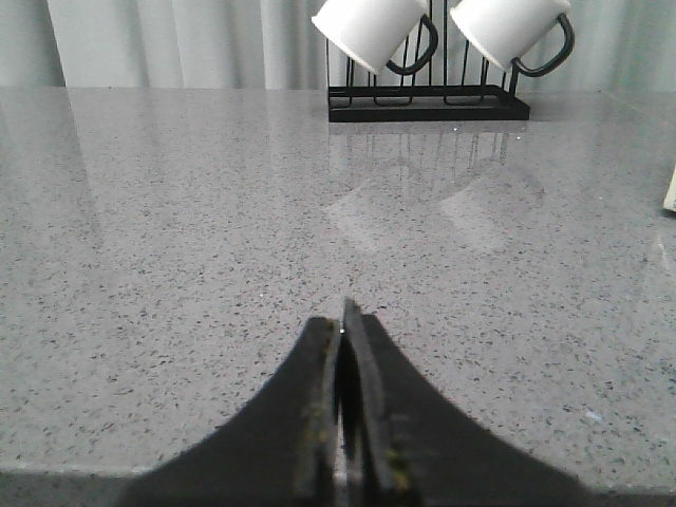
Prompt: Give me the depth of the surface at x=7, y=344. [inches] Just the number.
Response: 9.3

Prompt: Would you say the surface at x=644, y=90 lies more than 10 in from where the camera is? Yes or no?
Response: Yes

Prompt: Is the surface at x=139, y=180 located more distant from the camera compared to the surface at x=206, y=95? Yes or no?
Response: No

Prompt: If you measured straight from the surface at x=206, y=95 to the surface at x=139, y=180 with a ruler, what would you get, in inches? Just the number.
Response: 12.4

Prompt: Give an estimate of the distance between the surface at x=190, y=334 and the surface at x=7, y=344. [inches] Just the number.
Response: 3.1

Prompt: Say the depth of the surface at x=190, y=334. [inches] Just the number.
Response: 9.5

